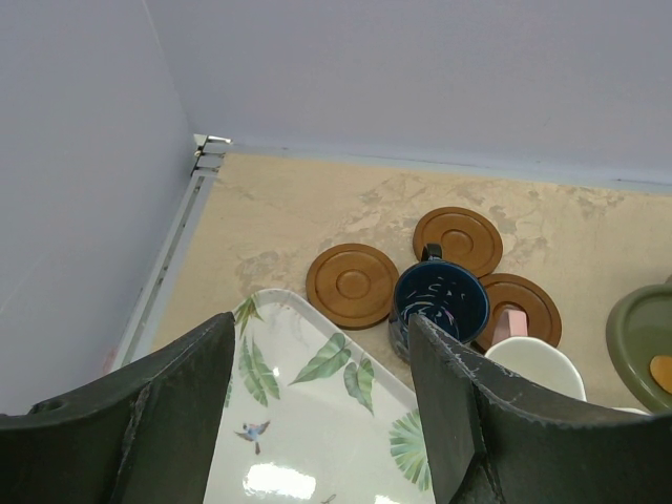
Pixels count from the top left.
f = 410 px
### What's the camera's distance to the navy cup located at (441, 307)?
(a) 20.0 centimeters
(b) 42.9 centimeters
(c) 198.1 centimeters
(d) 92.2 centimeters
b

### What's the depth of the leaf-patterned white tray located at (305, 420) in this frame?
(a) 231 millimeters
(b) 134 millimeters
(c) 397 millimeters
c

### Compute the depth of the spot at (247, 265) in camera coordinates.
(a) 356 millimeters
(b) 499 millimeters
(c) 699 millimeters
b

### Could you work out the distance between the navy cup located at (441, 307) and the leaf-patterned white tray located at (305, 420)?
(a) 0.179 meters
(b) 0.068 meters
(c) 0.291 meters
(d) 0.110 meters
a

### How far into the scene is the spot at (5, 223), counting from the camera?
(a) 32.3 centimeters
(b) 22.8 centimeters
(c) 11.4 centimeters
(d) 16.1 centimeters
a

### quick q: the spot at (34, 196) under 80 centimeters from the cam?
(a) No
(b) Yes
b

